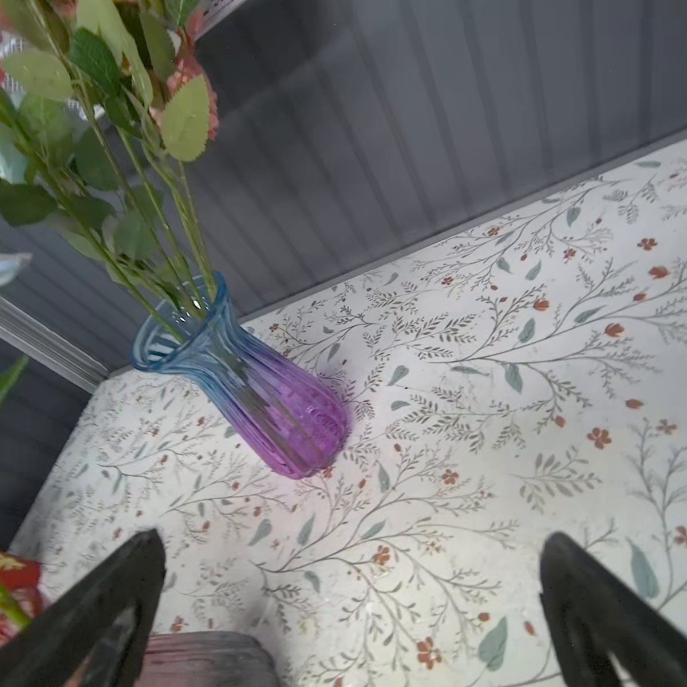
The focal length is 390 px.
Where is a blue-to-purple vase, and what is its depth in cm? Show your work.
Position in the image: (261, 393)
Edge pixels: (160, 303), (322, 468)
Size in pixels = √((322 − 160)² + (468 − 303)²) = 231 px
Real size ≈ 22.4 cm
Depth = focal length × real size / size in pixels = 390 × 22.4 / 231 = 37.8 cm
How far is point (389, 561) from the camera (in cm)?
34.1
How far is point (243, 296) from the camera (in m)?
0.735
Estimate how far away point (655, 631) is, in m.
0.066
